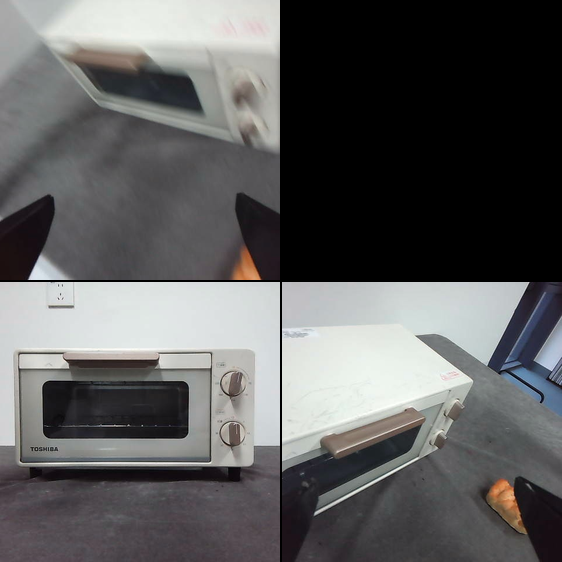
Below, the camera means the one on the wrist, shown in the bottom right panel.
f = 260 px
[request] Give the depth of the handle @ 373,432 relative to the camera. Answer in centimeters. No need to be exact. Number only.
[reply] 30
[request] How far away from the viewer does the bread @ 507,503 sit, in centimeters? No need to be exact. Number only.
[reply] 49
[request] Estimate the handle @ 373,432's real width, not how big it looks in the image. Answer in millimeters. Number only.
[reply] 25
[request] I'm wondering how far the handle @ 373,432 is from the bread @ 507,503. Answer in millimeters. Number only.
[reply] 319
